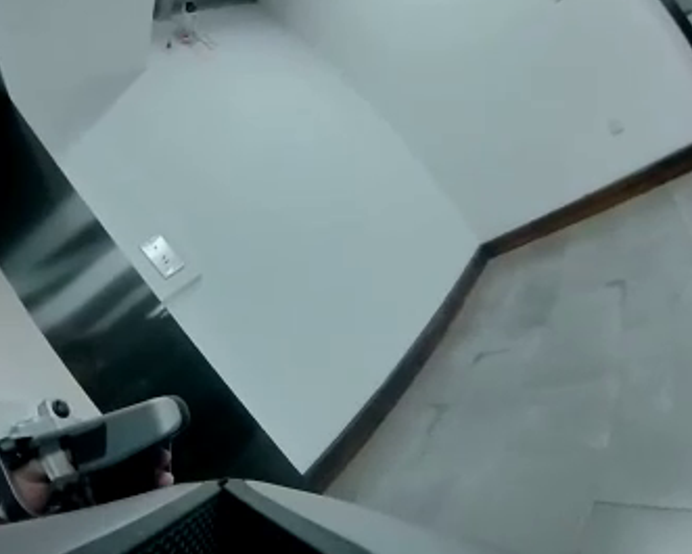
Depth estimate for the white wall at (314, 197), please.
a. 16.7 meters b. 2.1 meters c. 4.2 meters d. 8.4 meters
=> b. 2.1 meters
Depth order question: does the point at (323, 145) come after the point at (302, 504) going away from the camera?
a. Yes b. No
=> a. Yes
I need to know: is the point at (128, 521) nearer the camera than the point at (396, 408) is?
a. No b. Yes
=> b. Yes
Which of these is closer to the viewer: the point at (323, 111) or the point at (469, 354)?
a. the point at (323, 111) b. the point at (469, 354)
=> b. the point at (469, 354)
The white wall at (314, 197) to the point at (323, 111), how far?
a. 0.9 meters b. 0.5 meters c. 0.2 meters
=> a. 0.9 meters
What's the depth of the point at (354, 391) in this frame?
a. 3.7 meters b. 0.9 meters c. 1.8 meters d. 7.3 meters
=> c. 1.8 meters
